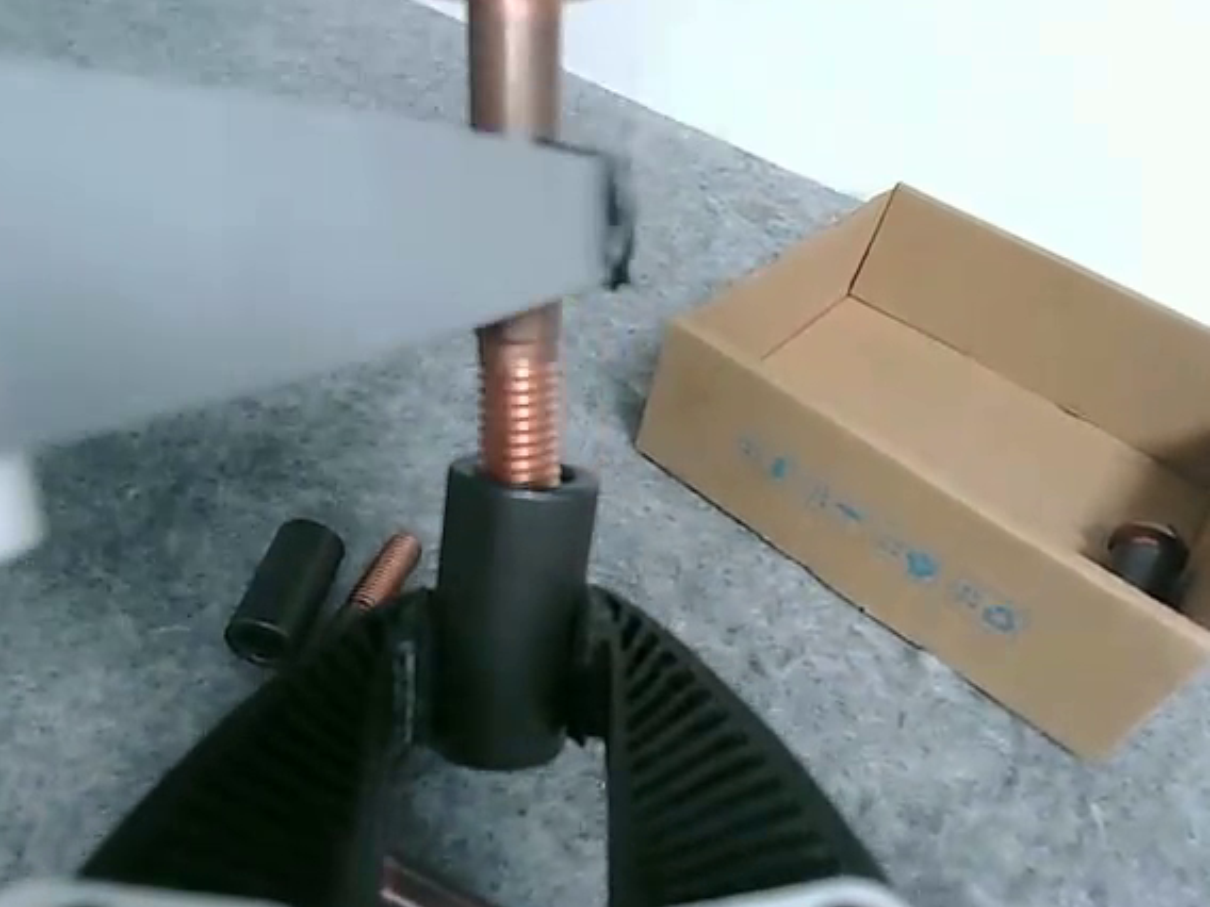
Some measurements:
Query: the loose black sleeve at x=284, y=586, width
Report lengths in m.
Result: 0.018 metres
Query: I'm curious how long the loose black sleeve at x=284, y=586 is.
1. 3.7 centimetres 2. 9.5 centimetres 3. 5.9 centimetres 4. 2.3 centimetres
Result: 1. 3.7 centimetres
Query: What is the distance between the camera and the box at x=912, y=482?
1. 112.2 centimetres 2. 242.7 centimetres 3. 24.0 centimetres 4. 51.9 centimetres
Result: 3. 24.0 centimetres
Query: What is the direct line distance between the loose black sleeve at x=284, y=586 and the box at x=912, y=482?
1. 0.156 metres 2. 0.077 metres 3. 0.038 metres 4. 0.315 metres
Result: 1. 0.156 metres
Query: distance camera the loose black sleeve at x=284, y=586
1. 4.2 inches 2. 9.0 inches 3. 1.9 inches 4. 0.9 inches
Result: 2. 9.0 inches
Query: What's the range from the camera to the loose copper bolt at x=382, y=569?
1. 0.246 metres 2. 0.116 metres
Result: 1. 0.246 metres
